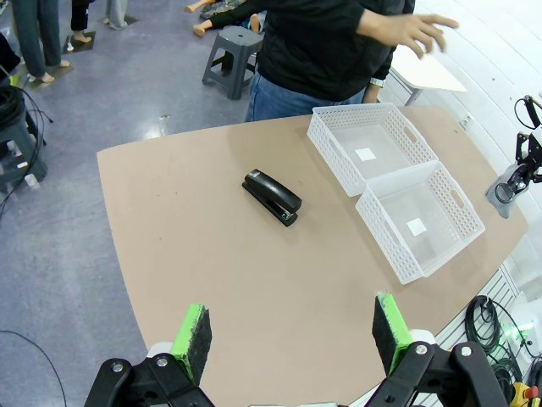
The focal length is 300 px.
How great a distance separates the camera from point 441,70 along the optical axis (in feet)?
4.184

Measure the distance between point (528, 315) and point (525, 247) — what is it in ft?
3.861

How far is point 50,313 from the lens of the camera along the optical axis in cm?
108.5

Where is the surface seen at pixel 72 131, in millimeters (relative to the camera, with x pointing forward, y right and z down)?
(1592, -1307, -564)

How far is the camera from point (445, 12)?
1.496 metres

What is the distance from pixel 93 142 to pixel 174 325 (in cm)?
164.9

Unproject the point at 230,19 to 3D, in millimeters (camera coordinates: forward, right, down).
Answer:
(2254, -403, -1737)

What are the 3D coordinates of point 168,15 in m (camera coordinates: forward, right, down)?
(2.535, -1.128, -2.108)

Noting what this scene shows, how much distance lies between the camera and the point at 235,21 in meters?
2.231

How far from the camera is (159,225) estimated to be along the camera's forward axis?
490 millimetres

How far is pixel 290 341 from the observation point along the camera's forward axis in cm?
45.5

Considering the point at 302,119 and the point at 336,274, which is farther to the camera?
the point at 302,119

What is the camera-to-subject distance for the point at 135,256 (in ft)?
1.481

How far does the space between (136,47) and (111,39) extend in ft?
1.061

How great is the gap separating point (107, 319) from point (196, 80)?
68.40 inches

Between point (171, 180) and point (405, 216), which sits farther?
point (405, 216)

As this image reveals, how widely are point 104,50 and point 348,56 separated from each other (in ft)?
7.870

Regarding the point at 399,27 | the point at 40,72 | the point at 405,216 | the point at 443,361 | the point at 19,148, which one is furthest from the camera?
the point at 40,72

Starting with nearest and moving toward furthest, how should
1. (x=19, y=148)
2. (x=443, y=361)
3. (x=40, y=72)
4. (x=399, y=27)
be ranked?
(x=443, y=361) → (x=399, y=27) → (x=19, y=148) → (x=40, y=72)

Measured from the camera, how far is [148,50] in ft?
7.057

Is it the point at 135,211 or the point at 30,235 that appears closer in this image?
the point at 135,211

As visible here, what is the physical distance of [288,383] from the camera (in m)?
0.419

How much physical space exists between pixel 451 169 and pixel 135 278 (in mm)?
896
